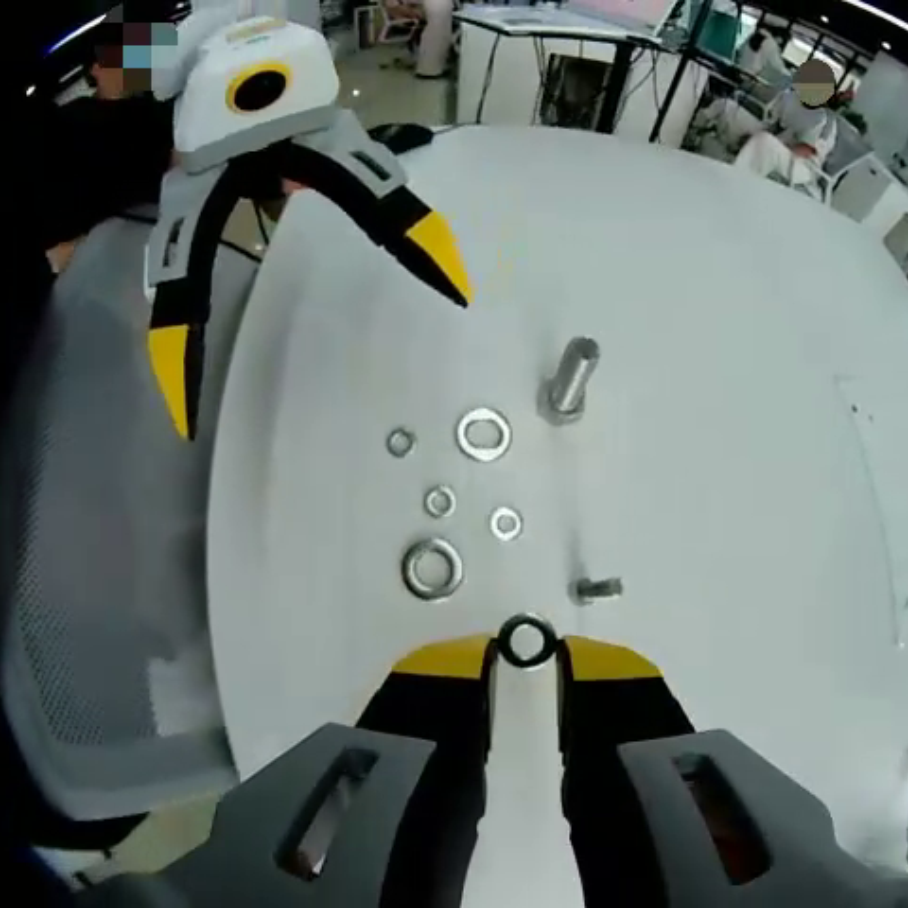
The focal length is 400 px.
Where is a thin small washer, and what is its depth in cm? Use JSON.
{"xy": [432, 547], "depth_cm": 22.5}
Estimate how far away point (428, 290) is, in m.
0.292
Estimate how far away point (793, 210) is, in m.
0.452
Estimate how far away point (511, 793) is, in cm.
17.9
